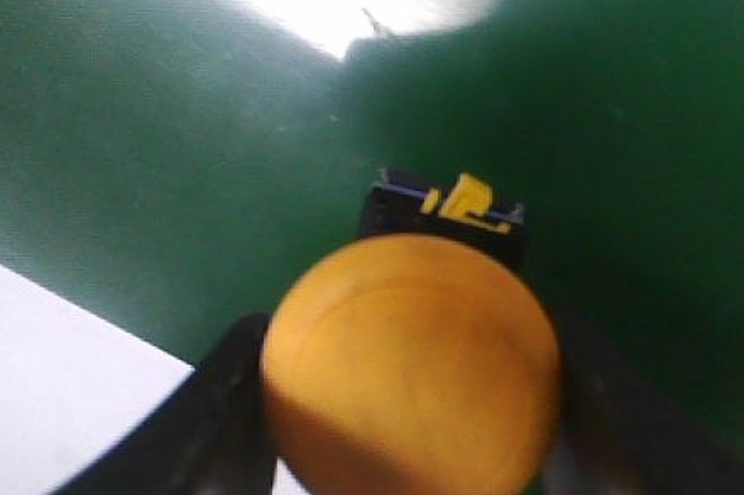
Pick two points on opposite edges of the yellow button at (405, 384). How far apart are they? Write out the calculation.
Physical span ~ 3.4 cm
Opposite edges: (264, 384), (558, 384)
Span in the image = 558 - 264 = 294 px
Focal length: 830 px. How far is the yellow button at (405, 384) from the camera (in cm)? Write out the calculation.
Depth = focal length * physical span / span in the image = 830 * 3.4 / 294 = 9.6 cm
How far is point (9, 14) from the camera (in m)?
0.206
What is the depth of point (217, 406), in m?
0.088
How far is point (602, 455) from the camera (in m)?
0.088
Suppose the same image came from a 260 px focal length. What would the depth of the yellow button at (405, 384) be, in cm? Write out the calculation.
Depth = focal length * physical span / span in the image = 260 * 3.4 / 294 = 3.0 cm
